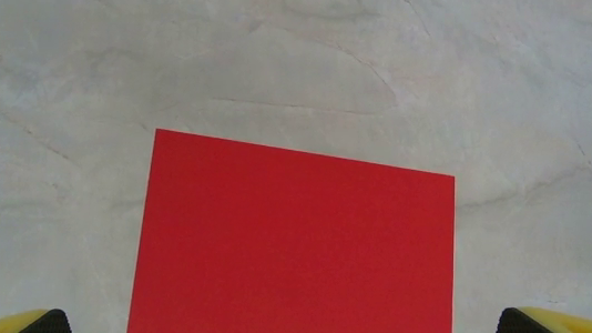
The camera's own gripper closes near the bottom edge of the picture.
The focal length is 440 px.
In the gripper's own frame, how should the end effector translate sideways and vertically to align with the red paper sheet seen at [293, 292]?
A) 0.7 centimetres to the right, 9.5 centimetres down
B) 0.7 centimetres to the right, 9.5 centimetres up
A)
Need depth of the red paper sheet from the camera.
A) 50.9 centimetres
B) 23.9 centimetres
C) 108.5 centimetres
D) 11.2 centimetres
B)
